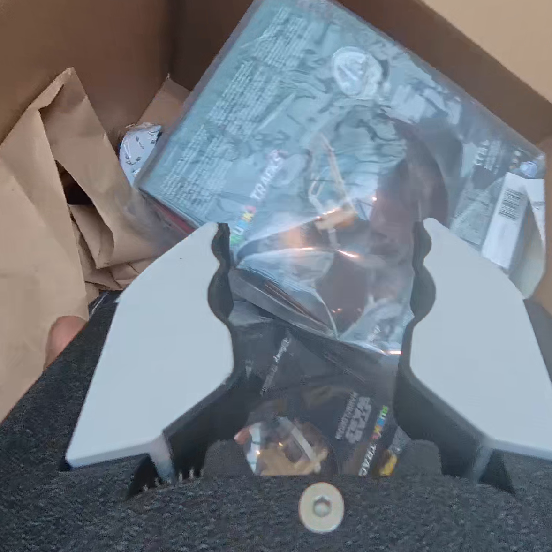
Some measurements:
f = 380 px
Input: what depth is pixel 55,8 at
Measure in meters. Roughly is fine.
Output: ~0.21 meters
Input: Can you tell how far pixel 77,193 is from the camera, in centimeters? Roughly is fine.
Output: ~29 centimeters
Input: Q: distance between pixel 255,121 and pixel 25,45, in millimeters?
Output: ~120 millimeters
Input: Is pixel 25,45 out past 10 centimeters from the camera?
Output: Yes
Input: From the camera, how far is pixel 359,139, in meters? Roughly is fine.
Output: ~0.25 meters
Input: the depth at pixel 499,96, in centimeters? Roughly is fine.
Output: ~29 centimeters
